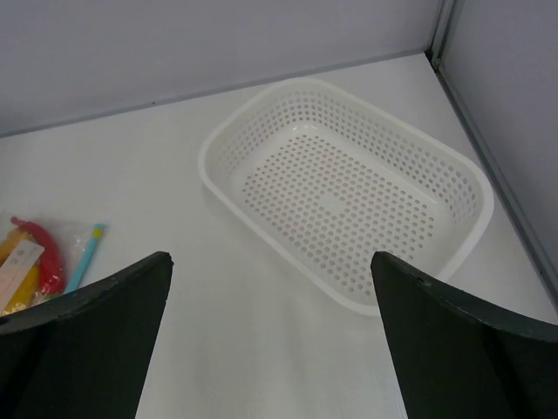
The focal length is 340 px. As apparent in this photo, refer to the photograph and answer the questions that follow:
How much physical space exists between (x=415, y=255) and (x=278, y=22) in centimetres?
44.1

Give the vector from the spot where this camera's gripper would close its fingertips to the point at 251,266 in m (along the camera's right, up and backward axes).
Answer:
(-0.034, -0.055, -0.328)

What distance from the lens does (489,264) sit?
1.418ft

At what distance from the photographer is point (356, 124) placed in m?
0.51

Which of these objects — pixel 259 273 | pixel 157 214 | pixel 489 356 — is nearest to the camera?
pixel 489 356

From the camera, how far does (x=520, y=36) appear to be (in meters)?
0.43

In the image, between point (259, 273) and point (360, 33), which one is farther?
point (360, 33)

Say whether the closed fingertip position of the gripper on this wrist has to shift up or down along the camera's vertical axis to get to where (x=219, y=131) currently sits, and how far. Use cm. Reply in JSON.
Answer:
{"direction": "up", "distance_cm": 13.7}

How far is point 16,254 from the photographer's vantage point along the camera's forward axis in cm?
48.0

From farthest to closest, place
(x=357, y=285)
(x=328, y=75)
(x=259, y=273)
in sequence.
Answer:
1. (x=328, y=75)
2. (x=259, y=273)
3. (x=357, y=285)

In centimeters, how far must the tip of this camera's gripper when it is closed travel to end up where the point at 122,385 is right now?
7.1

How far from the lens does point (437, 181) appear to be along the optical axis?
458 mm

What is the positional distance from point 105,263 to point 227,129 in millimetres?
273

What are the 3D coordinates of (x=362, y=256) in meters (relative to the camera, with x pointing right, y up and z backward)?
(0.112, -0.059, -0.458)

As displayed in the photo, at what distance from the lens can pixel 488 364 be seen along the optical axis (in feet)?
0.23

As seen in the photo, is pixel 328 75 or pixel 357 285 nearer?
pixel 357 285

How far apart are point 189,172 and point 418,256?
14.93 inches

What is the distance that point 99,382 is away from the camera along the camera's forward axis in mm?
91

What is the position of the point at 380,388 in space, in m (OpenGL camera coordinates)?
(0.115, -0.198, -0.383)

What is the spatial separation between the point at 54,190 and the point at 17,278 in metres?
0.19

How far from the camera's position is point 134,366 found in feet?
0.37

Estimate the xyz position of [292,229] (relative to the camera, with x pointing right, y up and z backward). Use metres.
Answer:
(0.020, -0.024, -0.492)

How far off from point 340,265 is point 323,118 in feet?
0.80

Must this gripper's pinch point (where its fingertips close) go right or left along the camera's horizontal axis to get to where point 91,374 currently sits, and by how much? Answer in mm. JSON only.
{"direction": "left", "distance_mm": 44}

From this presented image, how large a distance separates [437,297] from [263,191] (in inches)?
17.48

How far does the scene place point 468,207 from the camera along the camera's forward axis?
415 millimetres

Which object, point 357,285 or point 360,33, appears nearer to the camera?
point 357,285
